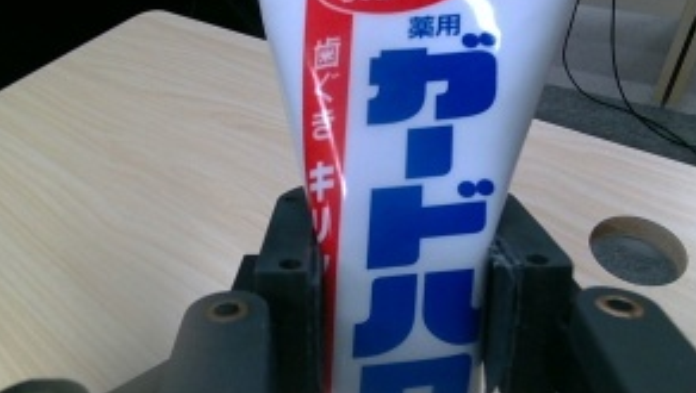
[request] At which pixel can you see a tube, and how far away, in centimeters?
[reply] (413, 196), 7.9 centimetres
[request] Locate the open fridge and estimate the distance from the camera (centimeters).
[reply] Not in this picture.
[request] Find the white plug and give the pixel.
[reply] Not visible.
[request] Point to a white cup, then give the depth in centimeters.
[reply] No white cup in this image.
